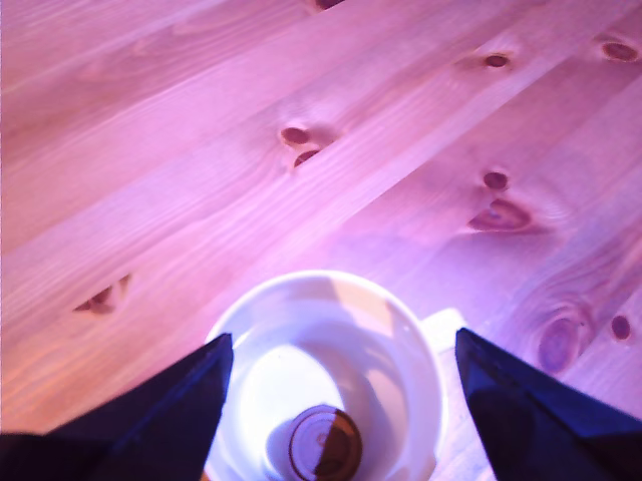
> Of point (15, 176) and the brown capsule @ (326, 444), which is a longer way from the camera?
Point (15, 176).
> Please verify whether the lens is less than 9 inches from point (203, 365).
yes
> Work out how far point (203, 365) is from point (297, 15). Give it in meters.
It's about 0.299 meters.
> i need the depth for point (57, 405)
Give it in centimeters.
It's roughly 20.7 centimeters from the lens.
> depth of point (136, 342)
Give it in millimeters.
It's roughly 222 millimeters from the lens.
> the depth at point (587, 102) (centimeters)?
Point (587, 102) sits about 32.8 centimeters away.
